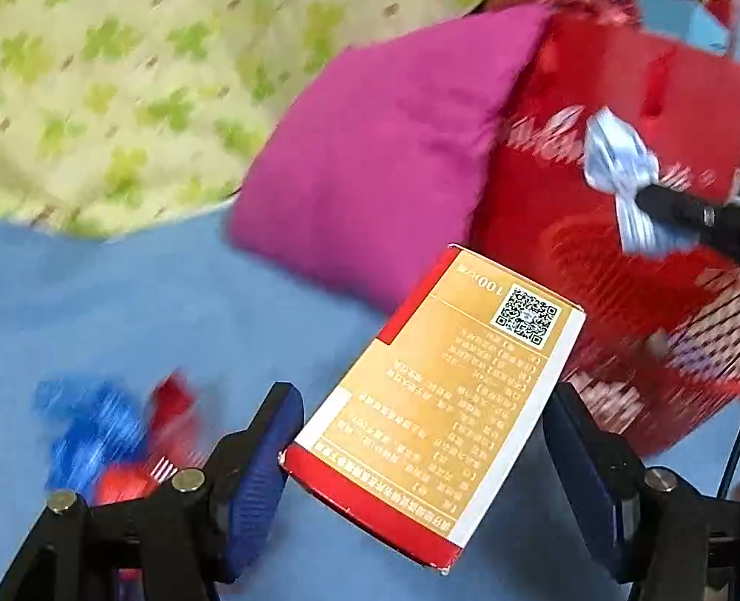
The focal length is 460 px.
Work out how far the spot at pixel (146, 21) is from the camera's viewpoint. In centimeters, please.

76.2 cm

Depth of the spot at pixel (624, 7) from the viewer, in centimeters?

46.5 cm

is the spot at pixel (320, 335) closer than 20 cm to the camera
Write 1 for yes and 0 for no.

0

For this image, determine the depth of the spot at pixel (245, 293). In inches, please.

20.6 in

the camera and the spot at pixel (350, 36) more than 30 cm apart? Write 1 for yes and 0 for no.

1

